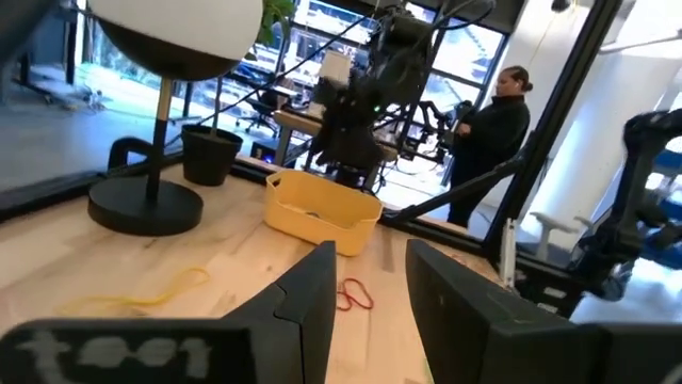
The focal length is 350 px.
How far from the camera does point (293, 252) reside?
55.0 cm

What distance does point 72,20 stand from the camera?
3691 millimetres

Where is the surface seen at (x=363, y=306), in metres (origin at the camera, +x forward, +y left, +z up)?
(0.471, -0.028, -0.151)

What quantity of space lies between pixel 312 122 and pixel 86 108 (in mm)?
2758

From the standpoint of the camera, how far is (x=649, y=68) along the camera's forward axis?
3.277 metres

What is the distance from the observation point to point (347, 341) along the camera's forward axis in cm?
39.5

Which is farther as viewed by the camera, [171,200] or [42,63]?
[42,63]

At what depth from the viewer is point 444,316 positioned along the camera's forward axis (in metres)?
0.077

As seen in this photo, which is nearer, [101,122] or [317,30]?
[101,122]

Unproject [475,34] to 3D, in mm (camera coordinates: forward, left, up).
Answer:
(4130, -1595, 1940)

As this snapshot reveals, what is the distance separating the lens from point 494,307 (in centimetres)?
6.4

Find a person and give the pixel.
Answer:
(499,127)

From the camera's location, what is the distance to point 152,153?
1.612 ft

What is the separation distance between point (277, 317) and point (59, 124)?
12.593 ft

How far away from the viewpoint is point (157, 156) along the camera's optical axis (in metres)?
0.493

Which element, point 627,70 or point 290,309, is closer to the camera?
point 290,309

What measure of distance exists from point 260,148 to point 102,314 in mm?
2560
